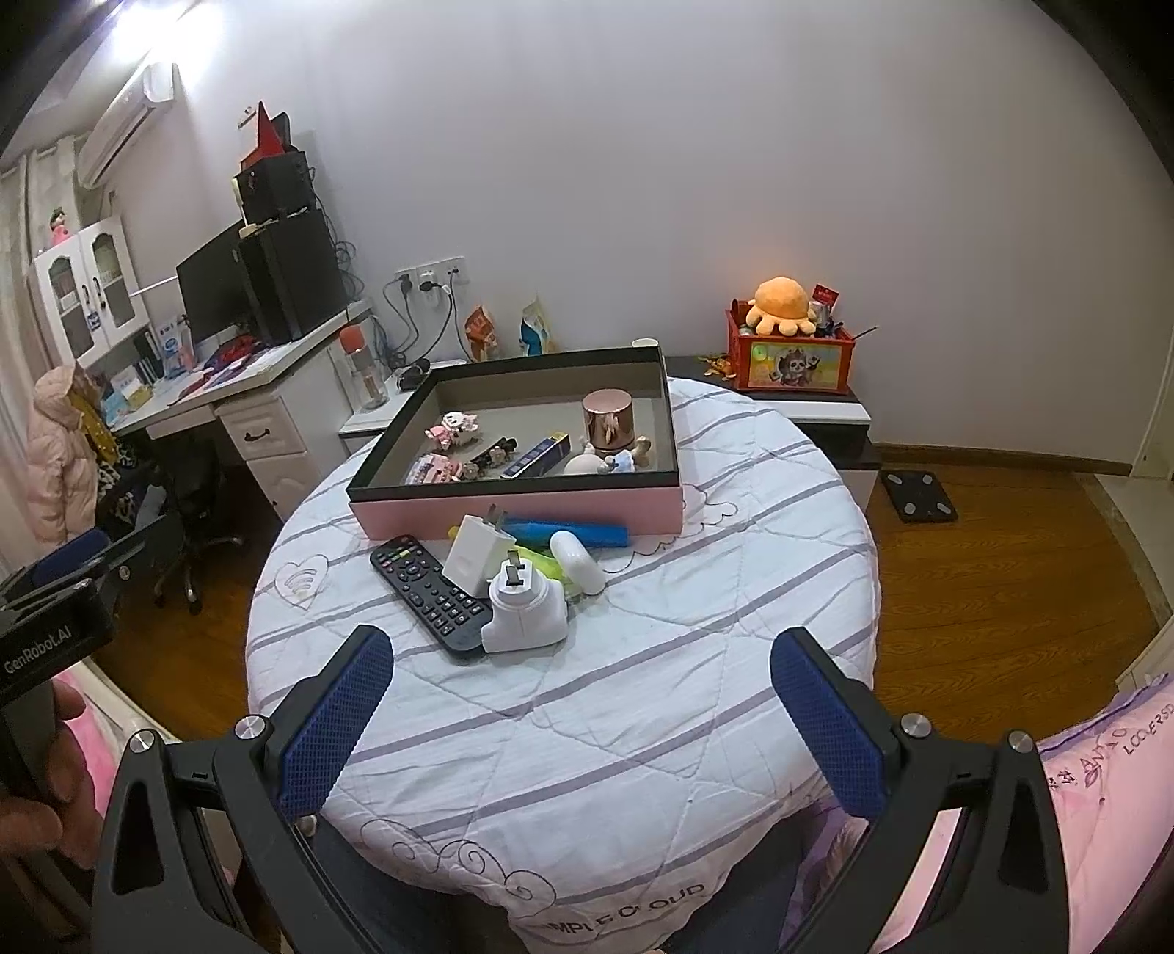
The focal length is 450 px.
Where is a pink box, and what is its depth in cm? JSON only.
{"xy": [523, 398], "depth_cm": 54.4}
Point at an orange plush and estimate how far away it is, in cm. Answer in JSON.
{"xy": [780, 299], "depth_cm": 98.5}
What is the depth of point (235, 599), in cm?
135.5
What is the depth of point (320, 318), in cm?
113.1
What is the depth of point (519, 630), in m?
0.276
